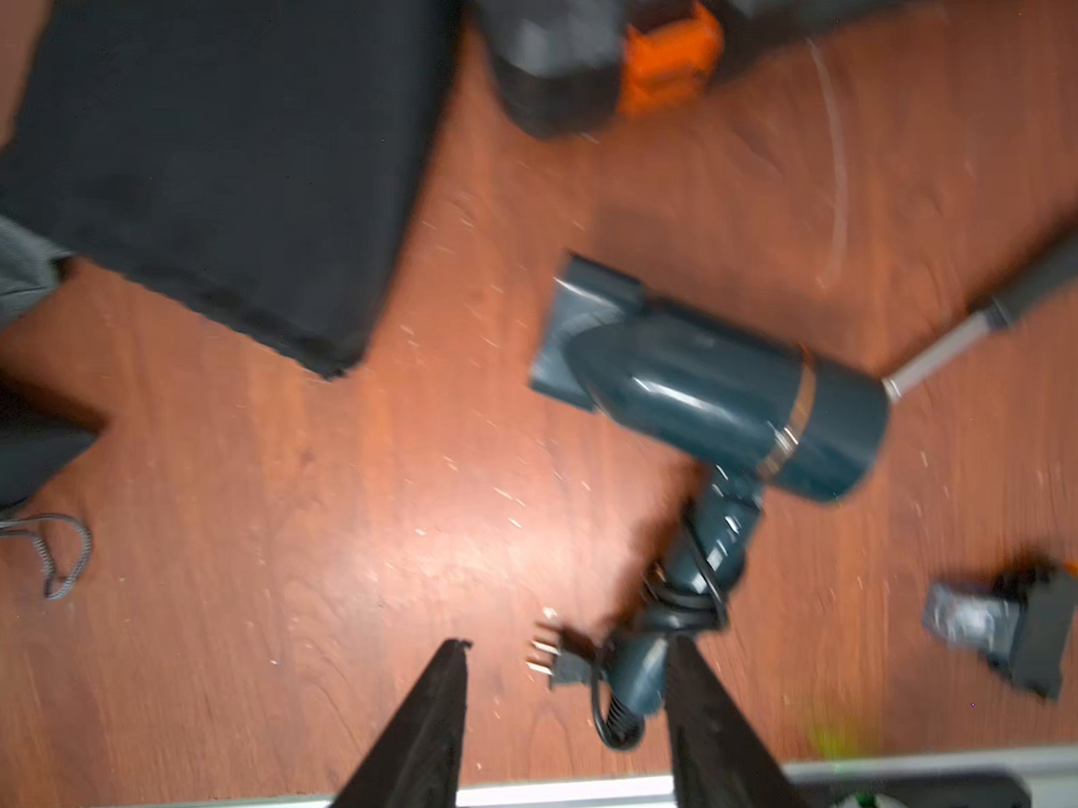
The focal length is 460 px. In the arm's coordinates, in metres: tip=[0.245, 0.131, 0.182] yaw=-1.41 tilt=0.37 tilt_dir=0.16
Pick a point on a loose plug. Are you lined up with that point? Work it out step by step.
Loose plug: at (574, 668)
Spot straight below the gripper: (571, 467)
Error right in the picture ~ 0.003 m
Error up in the picture ~ -0.115 m
Picture right, in the arm's axes = (cos(yaw), sin(yaw)) = (cos(-1.41), sin(-1.41)) = (0.160, -0.987)
Picture up, in the arm's axes = (-sin(yaw), cos(yaw)) = (0.987, 0.160)
Move = error right * picture right + error up * picture up = 0.003 * (0.160, -0.987) + (-0.115) * (0.987, 0.160) = (-0.113, -0.021) m
Target = tip + move = (0.245, 0.131) + (-0.113, -0.021) = (0.132, 0.110) m
Length of the move = sqrt((-0.113)**2 + (-0.021)**2) = 0.115 m
Lined up (within 0.02 m)? 0.115 >= 0.02, so no
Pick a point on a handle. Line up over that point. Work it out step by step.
Handle: at (716, 549)
Spot straight below the gripper: (571, 467)
Error right in the picture ~ 0.073 m
Error up in the picture ~ -0.027 m
Picture right, in the arm's axes = (cos(yaw), sin(yaw)) = (cos(-1.41), sin(-1.41)) = (0.160, -0.987)
Picture up, in the arm's axes = (-sin(yaw), cos(yaw)) = (0.987, 0.160)
Move = error right * picture right + error up * picture up = 0.073 * (0.160, -0.987) + (-0.027) * (0.987, 0.160) = (-0.015, -0.076) m
Target = tip + move = (0.245, 0.131) + (-0.015, -0.076) = (0.230, 0.055) m
Length of the move = sqrt((-0.015)**2 + (-0.076)**2) = 0.077 m
Already lined up (within 0.02 m)? 0.077 >= 0.02, so no
